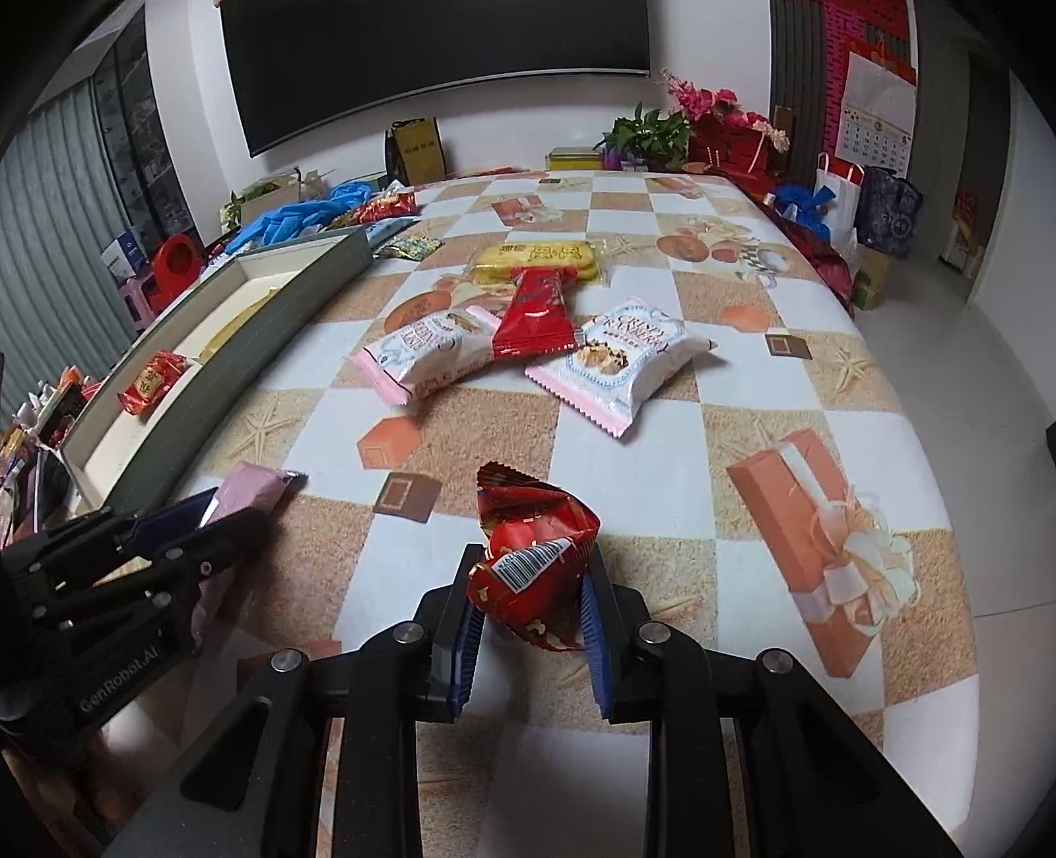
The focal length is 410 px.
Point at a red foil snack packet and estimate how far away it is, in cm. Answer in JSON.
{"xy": [540, 534], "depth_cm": 9.9}
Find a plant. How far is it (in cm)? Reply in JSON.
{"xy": [651, 138], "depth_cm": 94.3}
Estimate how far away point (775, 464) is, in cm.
14.2
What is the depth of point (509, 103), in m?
1.120
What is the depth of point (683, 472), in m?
0.145
